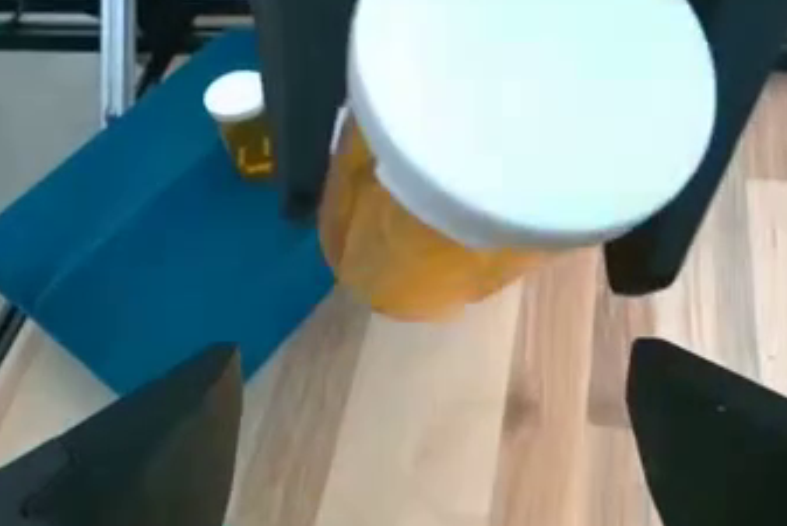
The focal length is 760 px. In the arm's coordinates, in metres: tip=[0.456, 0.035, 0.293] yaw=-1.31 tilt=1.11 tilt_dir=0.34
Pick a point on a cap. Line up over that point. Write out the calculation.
Cap: at (526, 40)
Spot straight below the gripper: (433, 367)
Gap right in the image ≈ 0.016 m
Gap up in the image ≈ 0.020 m
Image right, in the arm's axes = (cos(yaw), sin(yaw)) = (cos(-1.31), sin(-1.31)) = (0.258, -0.966)
Image up, in the arm's axes = (-sin(yaw), cos(yaw)) = (0.966, 0.258)
Move = gap right × image right + gap up × image up = 0.016 × (0.258, -0.966) + 0.020 × (0.966, 0.258) = (0.023, -0.010) m
Goal = tip + move = (0.456, 0.035) + (0.023, -0.010) = (0.479, 0.025) m
Length of the move = √(0.023² + (-0.010)²) = 0.025 m
Lined up already (within 0.02 m)? 0.025 ≥ 0.02, so no
